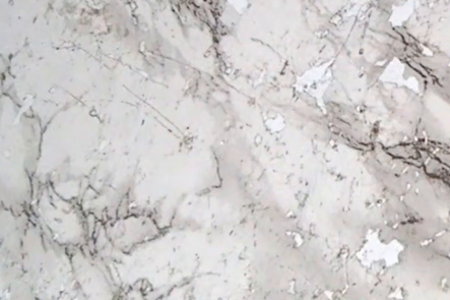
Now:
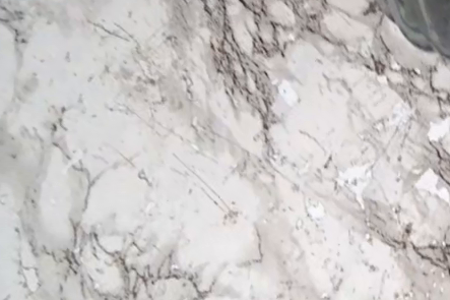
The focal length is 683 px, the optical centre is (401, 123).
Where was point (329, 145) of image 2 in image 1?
[284, 49]
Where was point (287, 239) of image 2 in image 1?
[247, 158]
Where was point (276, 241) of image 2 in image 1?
[235, 162]
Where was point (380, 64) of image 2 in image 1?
out of view
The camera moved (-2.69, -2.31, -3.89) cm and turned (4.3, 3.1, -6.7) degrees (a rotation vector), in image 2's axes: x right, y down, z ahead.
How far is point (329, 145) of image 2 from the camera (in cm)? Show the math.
Match in image 1: (284, 49)
Lens distortion: small, but non-square pixels can throw off triangulation
Estimated depth ~ 31.3 cm
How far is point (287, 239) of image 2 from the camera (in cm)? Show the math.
Match in image 1: (247, 158)
Lens distortion: small, but non-square pixels can throw off triangulation
Estimated depth ~ 30.1 cm
